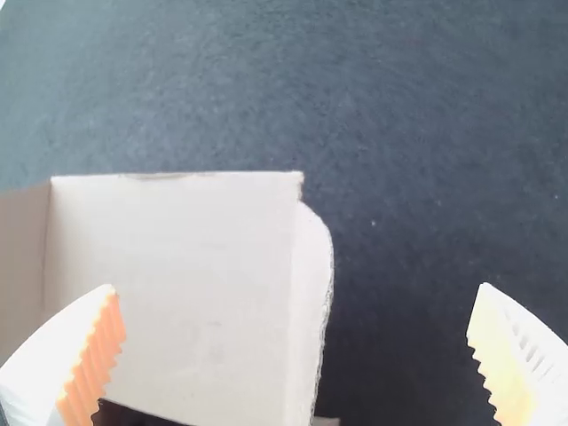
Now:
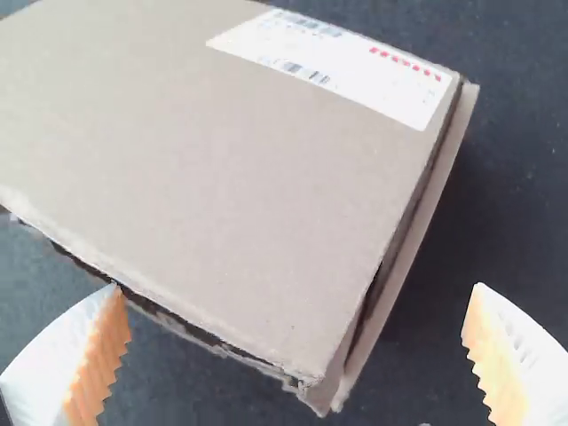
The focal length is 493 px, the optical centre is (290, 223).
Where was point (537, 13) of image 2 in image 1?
[428, 307]
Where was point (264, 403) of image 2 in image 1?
out of view
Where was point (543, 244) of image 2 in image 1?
out of view
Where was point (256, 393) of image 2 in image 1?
out of view
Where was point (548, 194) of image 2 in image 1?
out of view
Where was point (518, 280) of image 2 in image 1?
out of view
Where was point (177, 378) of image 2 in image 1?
out of view
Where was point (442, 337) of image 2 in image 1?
out of view
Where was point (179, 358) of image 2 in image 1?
out of view
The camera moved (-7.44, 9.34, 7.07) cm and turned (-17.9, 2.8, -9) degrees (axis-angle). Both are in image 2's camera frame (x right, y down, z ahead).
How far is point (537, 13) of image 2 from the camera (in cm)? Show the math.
Match in image 1: (428, 307)
Lens distortion: too large to triangulate
Depth by eye ≈ 22.1 cm
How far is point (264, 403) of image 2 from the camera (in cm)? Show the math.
Match in image 1: out of view, so can't triangulate
Depth by eye ≈ 26.1 cm
